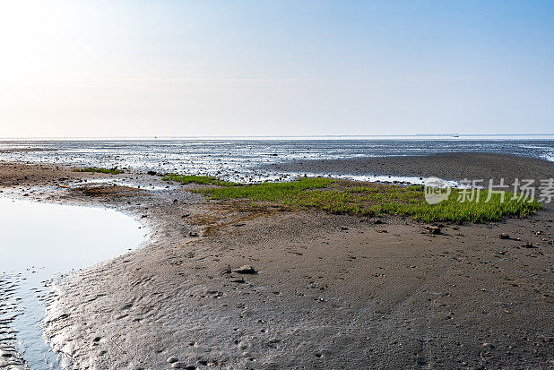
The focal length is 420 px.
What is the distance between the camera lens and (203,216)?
17.8 meters

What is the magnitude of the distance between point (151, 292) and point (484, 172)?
37.6 meters

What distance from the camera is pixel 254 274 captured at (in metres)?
10.4

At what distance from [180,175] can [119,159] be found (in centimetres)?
2936

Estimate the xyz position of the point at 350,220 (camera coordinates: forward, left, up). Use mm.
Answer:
(16816, -2924, -1451)

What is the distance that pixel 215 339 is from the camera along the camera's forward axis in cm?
706

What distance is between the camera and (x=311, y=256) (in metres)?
11.9

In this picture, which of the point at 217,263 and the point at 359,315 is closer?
the point at 359,315

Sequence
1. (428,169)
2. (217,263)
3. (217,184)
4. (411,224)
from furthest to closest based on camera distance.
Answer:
(428,169) > (217,184) > (411,224) > (217,263)

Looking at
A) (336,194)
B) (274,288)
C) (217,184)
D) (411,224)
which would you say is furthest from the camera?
(217,184)

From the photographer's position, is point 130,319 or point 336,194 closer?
point 130,319

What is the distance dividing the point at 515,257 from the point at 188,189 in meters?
19.1

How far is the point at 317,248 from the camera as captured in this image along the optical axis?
12.7 metres

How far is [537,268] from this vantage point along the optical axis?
11.0 meters

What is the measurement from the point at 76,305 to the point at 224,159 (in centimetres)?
5609

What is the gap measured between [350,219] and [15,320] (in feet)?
40.7

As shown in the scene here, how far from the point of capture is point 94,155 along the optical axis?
74.2 m

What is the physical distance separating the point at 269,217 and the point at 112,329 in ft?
34.5

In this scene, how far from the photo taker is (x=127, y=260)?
38.3 feet

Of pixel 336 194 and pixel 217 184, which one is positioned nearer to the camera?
pixel 336 194

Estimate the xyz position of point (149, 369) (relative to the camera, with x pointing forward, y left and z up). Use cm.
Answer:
(611, 191, -275)

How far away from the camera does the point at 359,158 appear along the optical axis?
60.4 metres

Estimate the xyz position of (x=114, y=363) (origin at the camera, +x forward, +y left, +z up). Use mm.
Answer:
(6298, 2508, -2749)
